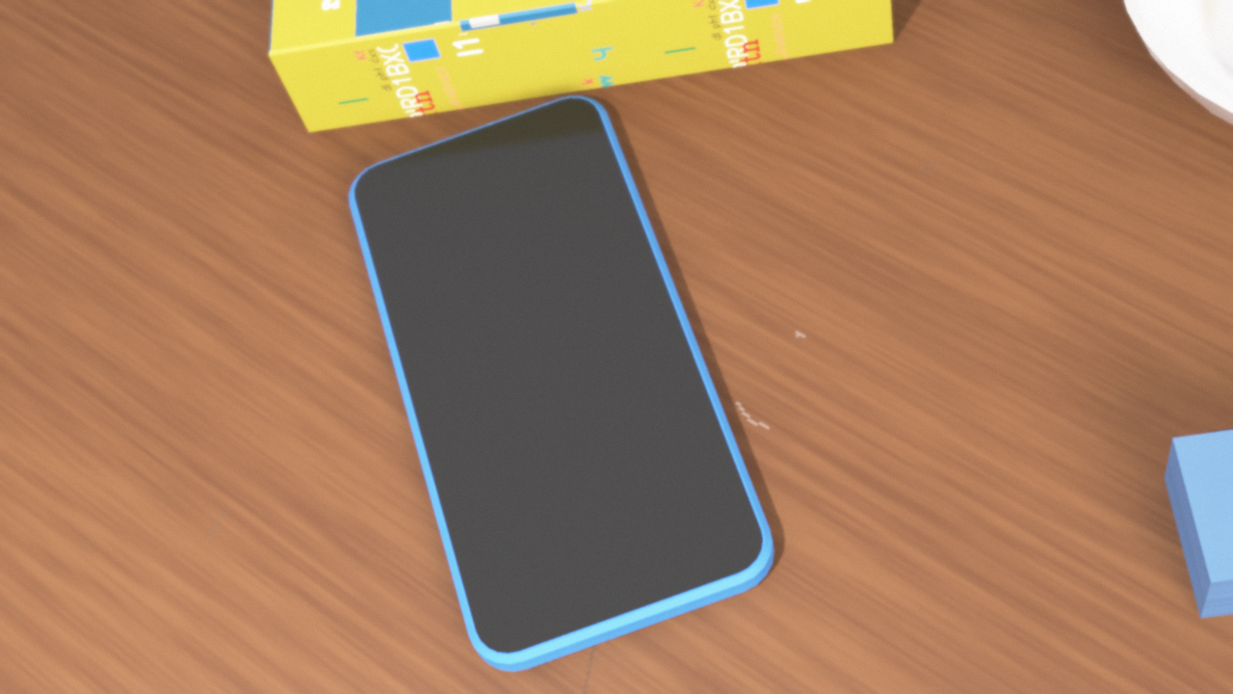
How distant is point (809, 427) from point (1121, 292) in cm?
8.5

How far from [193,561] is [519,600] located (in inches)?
3.52

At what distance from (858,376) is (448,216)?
0.393 ft

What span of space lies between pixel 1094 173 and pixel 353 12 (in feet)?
0.666

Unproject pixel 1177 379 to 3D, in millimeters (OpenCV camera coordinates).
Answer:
(135, 8, 431)

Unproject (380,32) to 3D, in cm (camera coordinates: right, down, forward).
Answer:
(-6.4, -8.5, 48.2)

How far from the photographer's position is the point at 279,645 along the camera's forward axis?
43.6 cm

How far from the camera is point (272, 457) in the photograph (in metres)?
0.463

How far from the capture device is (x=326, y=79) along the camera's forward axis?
0.496 m

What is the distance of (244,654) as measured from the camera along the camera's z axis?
43.6 cm

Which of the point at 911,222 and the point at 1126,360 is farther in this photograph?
the point at 911,222

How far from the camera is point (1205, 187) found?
45.6 centimetres

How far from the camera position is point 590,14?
0.479 m

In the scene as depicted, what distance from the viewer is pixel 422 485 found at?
1.481ft

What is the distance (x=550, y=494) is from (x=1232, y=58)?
0.699 ft

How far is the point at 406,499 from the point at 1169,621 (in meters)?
0.185

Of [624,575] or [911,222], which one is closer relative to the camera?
[624,575]

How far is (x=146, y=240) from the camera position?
50.7cm

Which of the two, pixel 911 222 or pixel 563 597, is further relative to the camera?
pixel 911 222

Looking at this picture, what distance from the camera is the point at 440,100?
19.94 inches

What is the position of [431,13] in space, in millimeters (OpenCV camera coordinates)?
(-50, -90, 483)
